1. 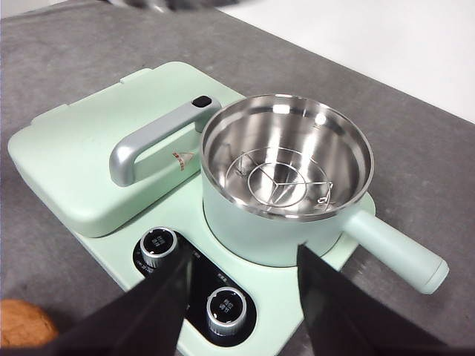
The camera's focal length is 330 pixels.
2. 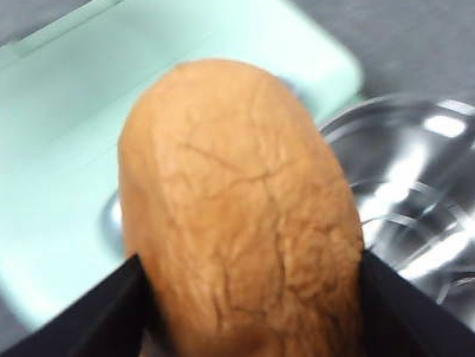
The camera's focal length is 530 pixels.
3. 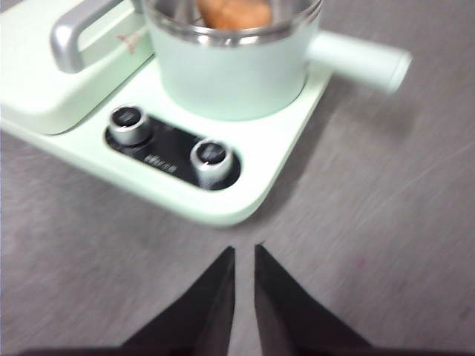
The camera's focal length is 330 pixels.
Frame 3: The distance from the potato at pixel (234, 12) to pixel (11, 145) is 11 inches.
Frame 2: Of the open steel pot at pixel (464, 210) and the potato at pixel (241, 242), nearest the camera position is the potato.
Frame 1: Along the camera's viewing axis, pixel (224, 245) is 13 inches out.
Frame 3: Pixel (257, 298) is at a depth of 4 inches.
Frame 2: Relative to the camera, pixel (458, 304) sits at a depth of 12 inches.
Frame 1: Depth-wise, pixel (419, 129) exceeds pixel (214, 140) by 9 inches.
